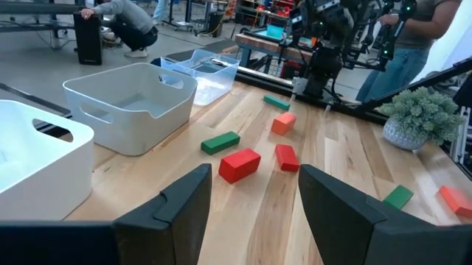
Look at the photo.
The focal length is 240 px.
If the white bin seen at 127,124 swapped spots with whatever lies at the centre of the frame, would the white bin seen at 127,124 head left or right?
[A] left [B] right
[B]
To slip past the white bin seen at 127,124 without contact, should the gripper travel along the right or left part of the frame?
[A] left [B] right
[B]
